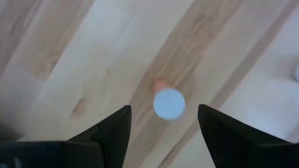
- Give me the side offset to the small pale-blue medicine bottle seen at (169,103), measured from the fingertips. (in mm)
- Right by 5 millimeters.
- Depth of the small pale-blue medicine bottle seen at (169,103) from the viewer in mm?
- Around 126 millimeters.
